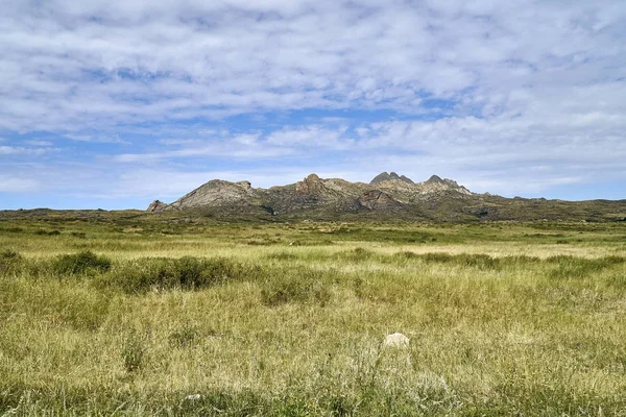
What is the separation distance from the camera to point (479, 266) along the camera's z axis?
20.6 meters

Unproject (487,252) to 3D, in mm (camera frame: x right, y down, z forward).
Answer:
(13576, 3445, 30109)

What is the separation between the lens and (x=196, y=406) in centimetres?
423

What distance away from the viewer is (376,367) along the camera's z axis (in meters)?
5.12

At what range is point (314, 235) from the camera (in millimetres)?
59250

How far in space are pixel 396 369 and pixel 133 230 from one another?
57230 millimetres

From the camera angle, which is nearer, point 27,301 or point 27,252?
point 27,301

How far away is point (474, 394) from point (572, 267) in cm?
1767

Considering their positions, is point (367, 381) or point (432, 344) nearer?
point (367, 381)

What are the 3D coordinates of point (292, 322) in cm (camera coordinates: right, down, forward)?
(-47, 261, 886)

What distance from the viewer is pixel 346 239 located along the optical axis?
5012 centimetres

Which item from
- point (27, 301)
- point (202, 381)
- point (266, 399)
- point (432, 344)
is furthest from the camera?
point (27, 301)

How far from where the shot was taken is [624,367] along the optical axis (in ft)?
19.2

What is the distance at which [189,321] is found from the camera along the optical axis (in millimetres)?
8695

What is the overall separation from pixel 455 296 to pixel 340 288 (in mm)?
3582

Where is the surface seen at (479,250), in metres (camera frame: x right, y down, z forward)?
(13.73, 3.49, 31.97)

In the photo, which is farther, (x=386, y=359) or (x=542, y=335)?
(x=542, y=335)

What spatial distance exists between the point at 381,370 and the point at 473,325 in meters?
4.34

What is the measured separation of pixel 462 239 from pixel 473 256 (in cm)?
2919

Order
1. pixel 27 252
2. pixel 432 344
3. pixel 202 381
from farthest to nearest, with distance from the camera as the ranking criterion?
1. pixel 27 252
2. pixel 432 344
3. pixel 202 381

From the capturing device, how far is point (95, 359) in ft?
19.2

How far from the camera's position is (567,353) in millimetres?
6637

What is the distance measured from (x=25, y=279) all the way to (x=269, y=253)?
610 inches
